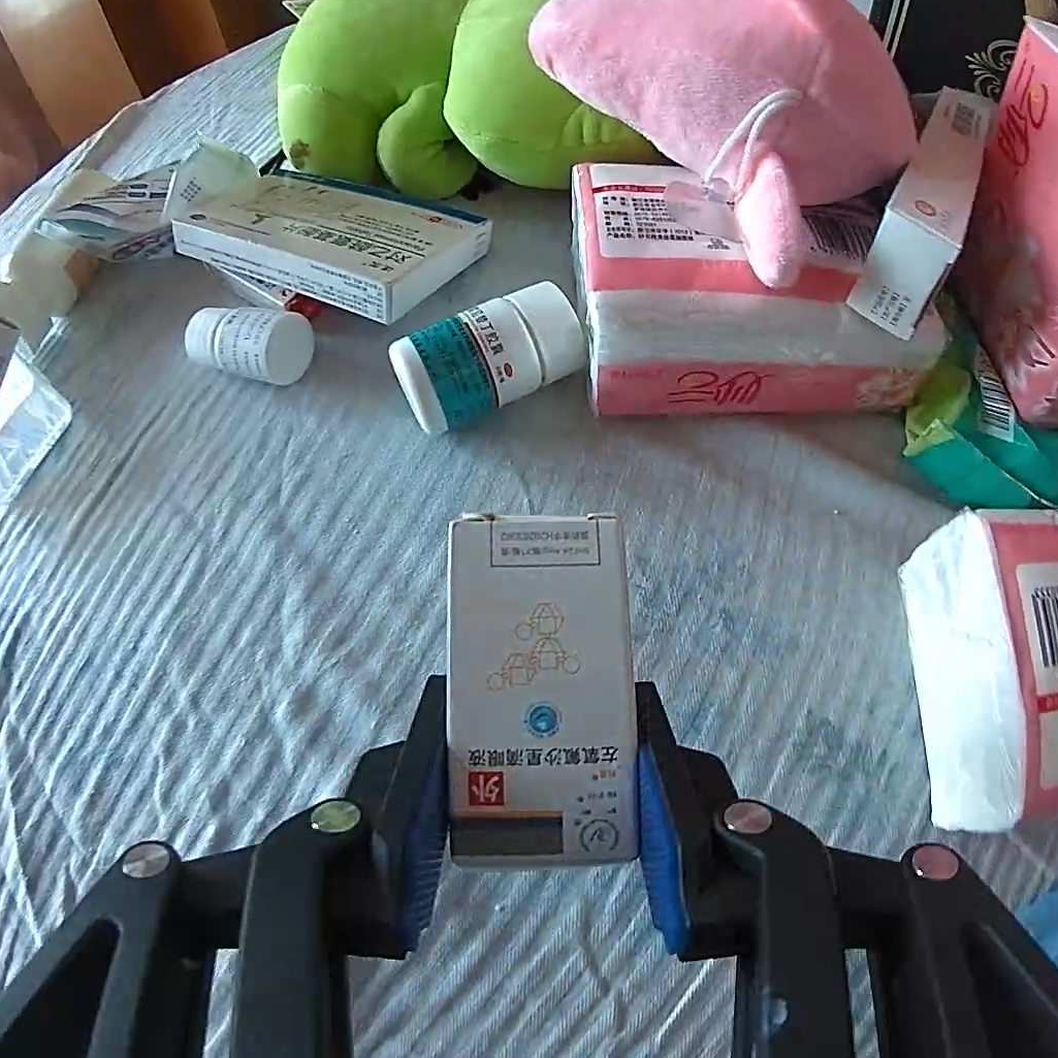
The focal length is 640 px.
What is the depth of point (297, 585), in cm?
19.7
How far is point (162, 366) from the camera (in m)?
0.240
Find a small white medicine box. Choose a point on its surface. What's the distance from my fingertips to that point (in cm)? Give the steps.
Where the fingertips would meet: at (539, 713), depth ≈ 12.9 cm
Small white medicine box: at (538, 664), depth ≈ 10.4 cm
Ahead = object depth - fingertip depth = 10.4 - 12.9 = -2.5 cm
Right of the fingertips ≈ 0.0 cm
Down from the fingertips ≈ -1.6 cm
Total distance = √(ahead² + right² + down²) = √((-2.5)² + 0.0² + (-1.6)²) = 3.0 cm
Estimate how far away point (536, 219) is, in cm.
25.7
